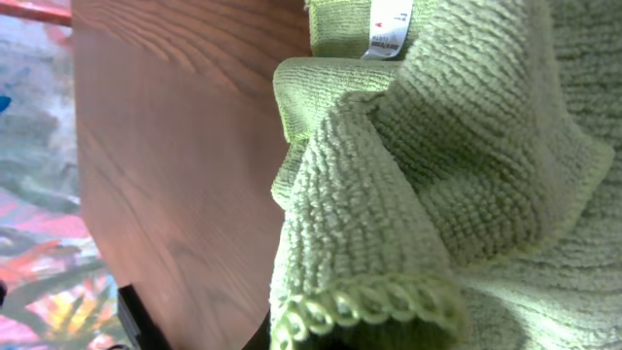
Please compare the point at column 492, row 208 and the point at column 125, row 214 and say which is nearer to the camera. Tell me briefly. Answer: The point at column 492, row 208, I think.
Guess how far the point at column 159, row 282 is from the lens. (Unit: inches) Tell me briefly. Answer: 17.0 inches or so.
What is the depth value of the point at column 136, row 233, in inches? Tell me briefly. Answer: Around 18.7 inches.
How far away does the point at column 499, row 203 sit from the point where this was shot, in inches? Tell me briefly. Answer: 3.2 inches.
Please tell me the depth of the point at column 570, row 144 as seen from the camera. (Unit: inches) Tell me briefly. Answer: 3.4 inches or so.
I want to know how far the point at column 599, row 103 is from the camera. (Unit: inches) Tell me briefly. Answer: Close to 3.7 inches.
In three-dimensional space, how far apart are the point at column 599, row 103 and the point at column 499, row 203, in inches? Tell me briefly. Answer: It's about 2.0 inches.
